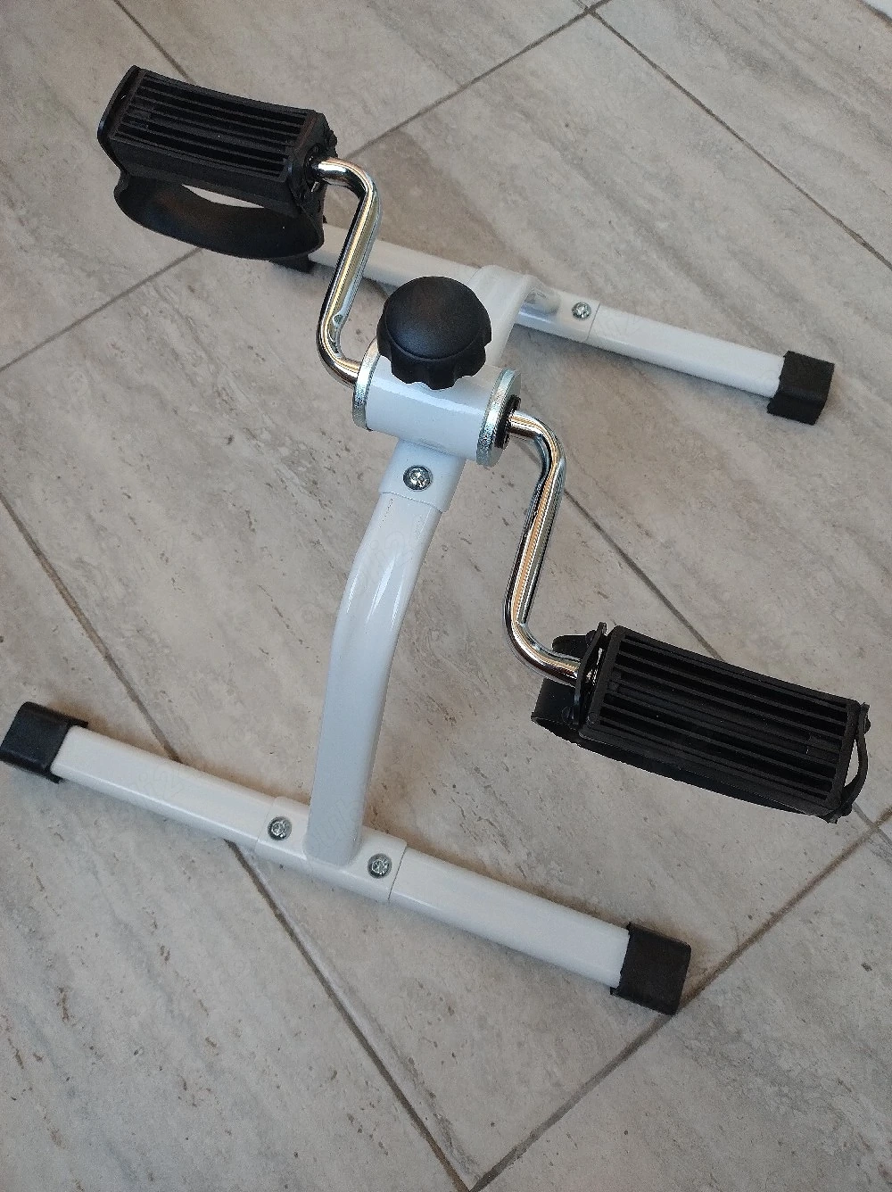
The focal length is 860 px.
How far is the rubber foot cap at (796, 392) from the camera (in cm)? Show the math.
Opposite edges: (810, 356), (792, 420)
True size ≈ 4.5 cm
Size in pixels = √((810 - 792)² + (420 - 356)²) = 66 px
Distance from the camera = focal length · true size / size in pixels = 860 · 4.5 / 66 = 58.6 cm
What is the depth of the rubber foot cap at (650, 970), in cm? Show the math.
Opposite edges: (661, 935), (642, 1006)
True size ≈ 4.0 cm
Size in pixels = √((661 - 642)² + (1006 - 935)²) = 73 px
Distance from the camera = focal length · true size / size in pixels = 860 · 4.0 / 73 = 47.1 cm
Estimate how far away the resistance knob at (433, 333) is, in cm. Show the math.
Opposite edges: (376, 333), (491, 333)
True size ≈ 4.4 cm
Size in pixels = 491 - 376 = 115 px
Distance from the camera = focal length · true size / size in pixels = 860 · 4.4 / 115 = 32.9 cm
